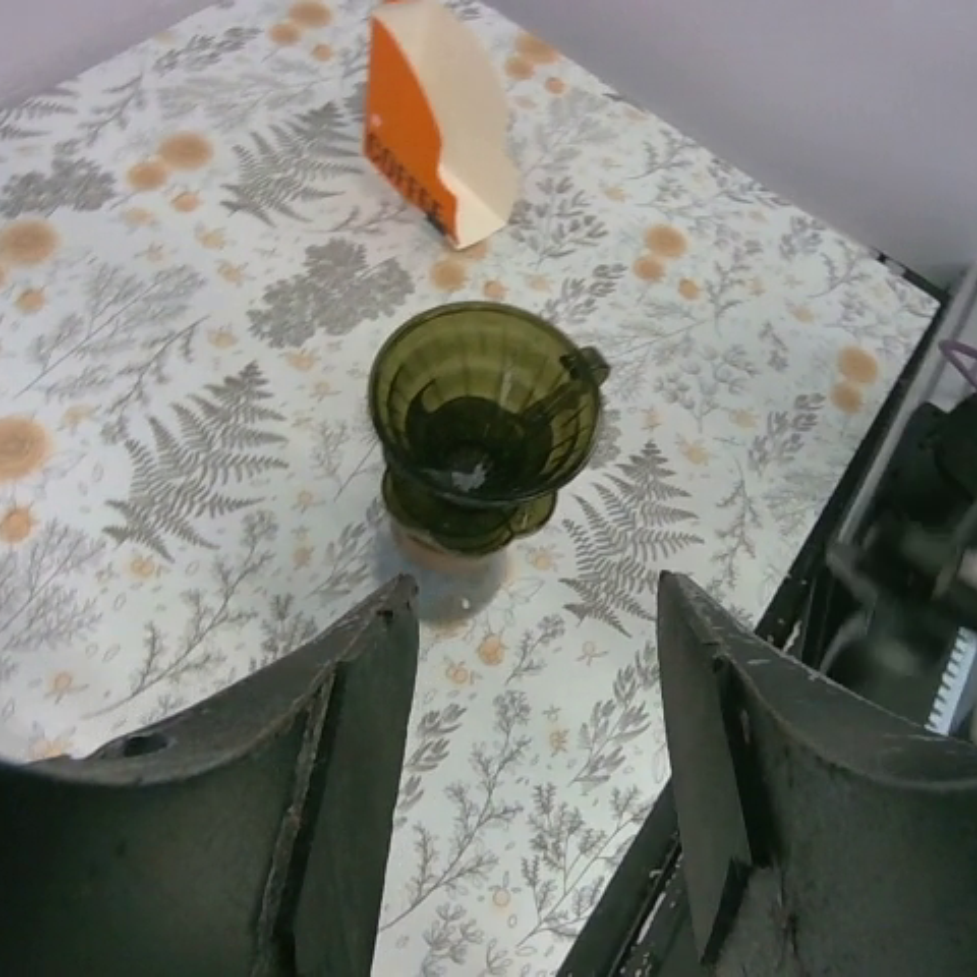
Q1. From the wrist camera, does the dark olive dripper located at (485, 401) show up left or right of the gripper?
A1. Left, that's it.

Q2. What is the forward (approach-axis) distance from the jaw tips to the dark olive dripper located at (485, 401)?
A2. Around 21.7 centimeters to go.

